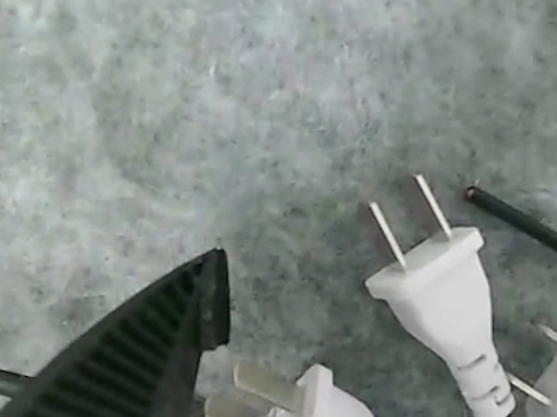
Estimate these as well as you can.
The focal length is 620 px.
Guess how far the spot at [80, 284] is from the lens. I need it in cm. roughly 13.2 cm
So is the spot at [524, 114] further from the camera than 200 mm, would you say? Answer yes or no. no
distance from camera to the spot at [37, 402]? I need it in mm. roughly 87 mm
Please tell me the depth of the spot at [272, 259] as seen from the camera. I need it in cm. roughly 13.5 cm
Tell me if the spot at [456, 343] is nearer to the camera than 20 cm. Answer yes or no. yes
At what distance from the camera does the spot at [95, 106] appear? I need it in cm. roughly 12.5 cm
